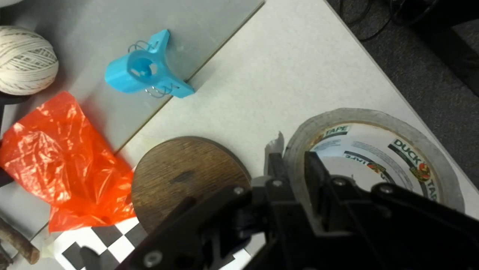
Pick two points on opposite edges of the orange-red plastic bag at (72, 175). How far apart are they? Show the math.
Real size: about 18.4 cm
Endpoints: (26, 115), (110, 225)
Size in the image = sqrt((110 - 26)^2 + (225 - 115)^2) = 138 px
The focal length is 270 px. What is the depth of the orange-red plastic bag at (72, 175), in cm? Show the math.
Distance = focal length * real size / size in the image = 270 * 18.4 / 138 = 36.0 cm
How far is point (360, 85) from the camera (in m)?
0.286
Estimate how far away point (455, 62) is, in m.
0.802
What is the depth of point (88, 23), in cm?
33.7
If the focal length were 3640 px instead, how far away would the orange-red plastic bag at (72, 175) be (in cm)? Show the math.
Distance = focal length * real size / size in the image = 3640 * 18.4 / 138 = 485.3 cm
